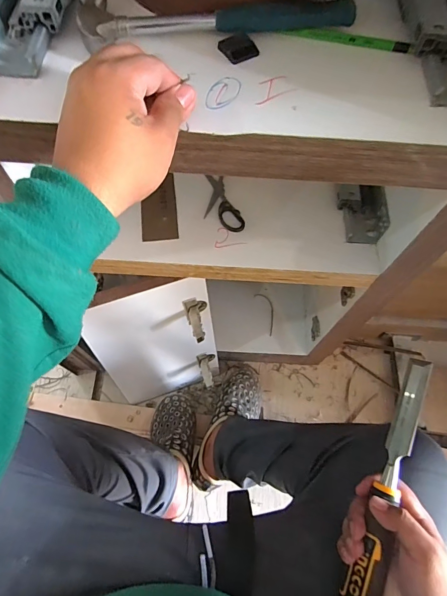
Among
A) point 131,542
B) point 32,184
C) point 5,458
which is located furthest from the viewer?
point 131,542

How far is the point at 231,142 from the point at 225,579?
43.5cm

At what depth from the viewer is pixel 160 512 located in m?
0.693

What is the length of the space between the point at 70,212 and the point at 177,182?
34.4 centimetres

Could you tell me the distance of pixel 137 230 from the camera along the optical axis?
50.7cm

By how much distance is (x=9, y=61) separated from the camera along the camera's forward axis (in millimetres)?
320

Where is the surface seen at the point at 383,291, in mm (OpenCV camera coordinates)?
(236, -9, 535)

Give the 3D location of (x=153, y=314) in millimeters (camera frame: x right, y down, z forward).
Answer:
(-125, 30, 653)

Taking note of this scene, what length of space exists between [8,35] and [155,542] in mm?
532

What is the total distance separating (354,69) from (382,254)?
0.798 feet

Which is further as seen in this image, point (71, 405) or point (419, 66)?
point (71, 405)

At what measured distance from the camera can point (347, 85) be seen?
1.071 ft

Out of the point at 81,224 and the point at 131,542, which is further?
the point at 131,542

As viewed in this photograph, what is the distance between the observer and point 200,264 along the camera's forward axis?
499mm

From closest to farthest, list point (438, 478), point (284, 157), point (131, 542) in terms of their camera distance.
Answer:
point (284, 157) → point (131, 542) → point (438, 478)

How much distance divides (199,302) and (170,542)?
14.76 inches

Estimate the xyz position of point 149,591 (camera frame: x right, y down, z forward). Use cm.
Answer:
(-6.8, 26.8, 33.3)

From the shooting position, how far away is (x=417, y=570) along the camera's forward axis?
0.333 metres

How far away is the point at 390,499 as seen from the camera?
0.376m

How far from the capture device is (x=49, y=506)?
41.6cm

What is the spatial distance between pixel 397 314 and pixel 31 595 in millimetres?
809

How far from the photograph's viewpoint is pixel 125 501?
2.146ft

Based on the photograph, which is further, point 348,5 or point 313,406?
point 313,406
